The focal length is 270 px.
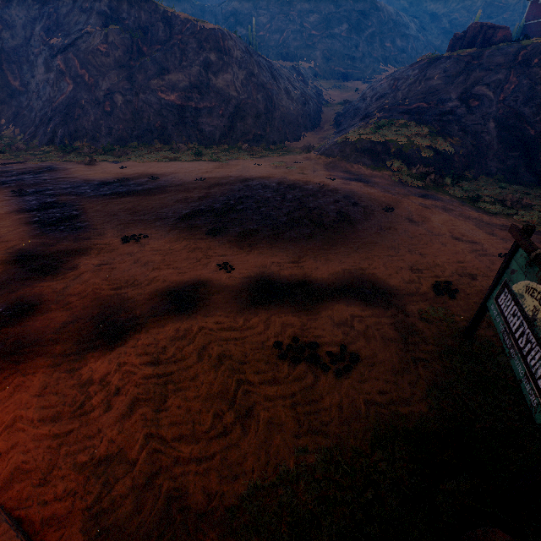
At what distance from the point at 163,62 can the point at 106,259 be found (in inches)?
989

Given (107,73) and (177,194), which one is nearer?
(177,194)

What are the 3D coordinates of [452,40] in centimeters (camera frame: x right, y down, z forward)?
(1717, -2171, 2550)

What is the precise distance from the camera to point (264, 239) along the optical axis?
352 inches

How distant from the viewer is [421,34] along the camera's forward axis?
51.7m

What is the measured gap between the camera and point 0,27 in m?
27.5

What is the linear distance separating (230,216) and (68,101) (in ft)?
76.3

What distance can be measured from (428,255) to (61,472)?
31.0ft

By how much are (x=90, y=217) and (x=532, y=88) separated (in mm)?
27688

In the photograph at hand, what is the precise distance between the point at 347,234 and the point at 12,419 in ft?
30.1

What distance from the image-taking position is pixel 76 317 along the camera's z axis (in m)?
5.57

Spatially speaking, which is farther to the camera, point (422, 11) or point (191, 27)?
point (422, 11)

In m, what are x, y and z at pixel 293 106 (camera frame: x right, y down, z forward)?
(2.47, -17.45, 28.70)

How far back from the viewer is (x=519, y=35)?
30.8m

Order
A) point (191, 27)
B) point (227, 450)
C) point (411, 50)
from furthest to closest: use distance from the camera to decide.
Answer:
point (411, 50), point (191, 27), point (227, 450)

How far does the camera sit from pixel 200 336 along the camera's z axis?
498 cm

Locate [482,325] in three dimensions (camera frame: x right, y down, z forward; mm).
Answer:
(4480, 1171, 5723)

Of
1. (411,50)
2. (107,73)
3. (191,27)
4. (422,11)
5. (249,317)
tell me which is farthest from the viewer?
(422,11)

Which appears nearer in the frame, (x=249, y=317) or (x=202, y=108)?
(x=249, y=317)

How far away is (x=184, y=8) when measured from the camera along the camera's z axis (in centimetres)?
5431

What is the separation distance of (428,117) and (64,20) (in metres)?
36.0

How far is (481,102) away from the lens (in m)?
19.0

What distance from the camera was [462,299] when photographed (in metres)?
6.48
